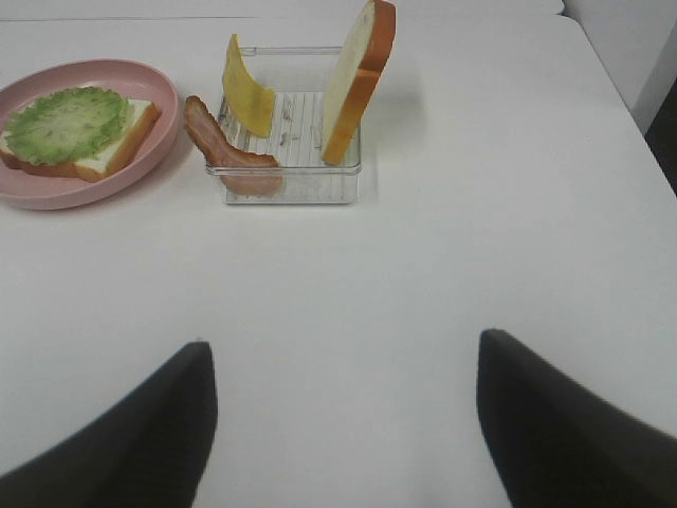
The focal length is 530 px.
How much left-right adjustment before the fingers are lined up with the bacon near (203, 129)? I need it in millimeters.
Left by 104 mm

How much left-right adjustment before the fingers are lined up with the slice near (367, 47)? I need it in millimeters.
Right by 28 mm

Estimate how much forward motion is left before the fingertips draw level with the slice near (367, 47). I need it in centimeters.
32.4 cm

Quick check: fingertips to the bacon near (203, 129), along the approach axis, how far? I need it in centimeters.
33.7 cm

